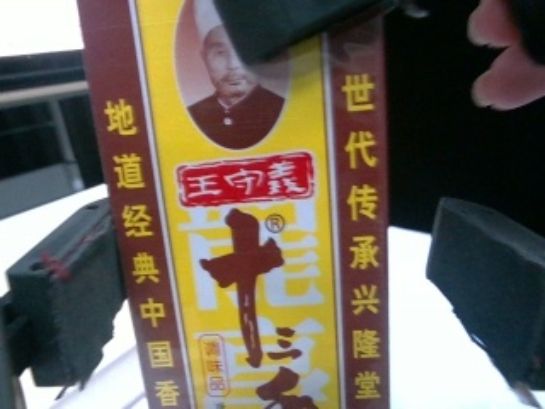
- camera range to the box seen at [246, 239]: 3.1 inches
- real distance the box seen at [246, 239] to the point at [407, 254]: 12.1 inches
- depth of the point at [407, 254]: 14.0 inches
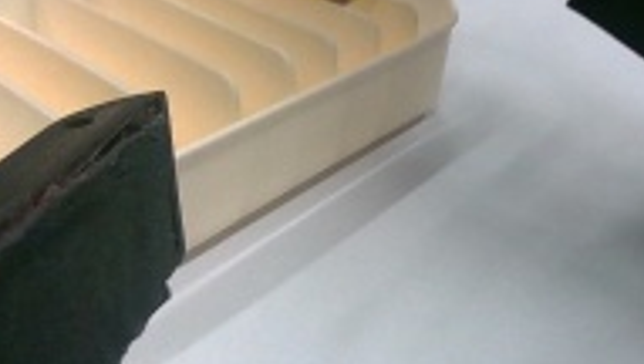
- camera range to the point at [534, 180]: 12.3 inches
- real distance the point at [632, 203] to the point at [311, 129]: 5.5 inches
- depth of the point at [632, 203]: 11.7 inches
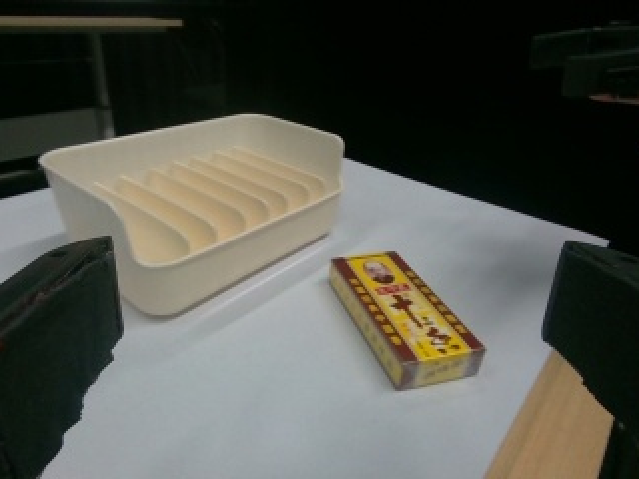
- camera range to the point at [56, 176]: 11.4 inches
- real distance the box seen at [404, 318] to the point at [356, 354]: 1.6 inches
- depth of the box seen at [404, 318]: 11.5 inches
